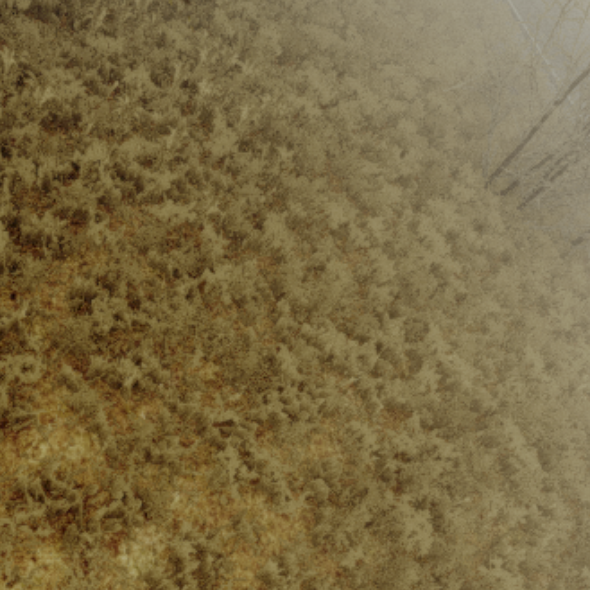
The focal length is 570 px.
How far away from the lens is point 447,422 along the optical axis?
7.77 metres

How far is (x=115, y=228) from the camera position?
22.9 feet

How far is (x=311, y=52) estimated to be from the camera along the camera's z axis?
1152 cm

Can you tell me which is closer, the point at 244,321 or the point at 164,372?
the point at 164,372

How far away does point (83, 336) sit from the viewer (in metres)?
5.57

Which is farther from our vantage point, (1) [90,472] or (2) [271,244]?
(2) [271,244]

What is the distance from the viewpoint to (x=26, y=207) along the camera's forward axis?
20.7 ft

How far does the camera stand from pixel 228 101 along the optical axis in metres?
8.93

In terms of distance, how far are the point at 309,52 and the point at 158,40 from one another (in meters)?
3.62

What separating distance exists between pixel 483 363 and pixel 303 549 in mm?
4619

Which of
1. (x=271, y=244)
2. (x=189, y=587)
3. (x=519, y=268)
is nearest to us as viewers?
(x=189, y=587)

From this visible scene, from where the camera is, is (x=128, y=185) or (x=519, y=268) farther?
(x=519, y=268)

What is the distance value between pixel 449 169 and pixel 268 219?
6.12 m

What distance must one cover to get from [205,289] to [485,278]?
613cm

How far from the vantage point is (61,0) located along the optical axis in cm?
862

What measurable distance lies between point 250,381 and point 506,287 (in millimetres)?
6020

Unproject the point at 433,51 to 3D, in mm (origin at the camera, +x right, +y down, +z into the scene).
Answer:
(3506, -6252, 14696)

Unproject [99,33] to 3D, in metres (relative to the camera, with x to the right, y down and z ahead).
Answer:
(-2.87, -3.84, 8.20)

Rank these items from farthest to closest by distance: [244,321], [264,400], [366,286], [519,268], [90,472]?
[519,268], [366,286], [244,321], [264,400], [90,472]

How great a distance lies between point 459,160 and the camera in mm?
12383

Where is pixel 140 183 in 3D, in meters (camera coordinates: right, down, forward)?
(-2.01, -1.45, 7.34)

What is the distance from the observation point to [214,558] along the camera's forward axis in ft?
17.6

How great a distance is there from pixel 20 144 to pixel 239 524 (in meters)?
4.90
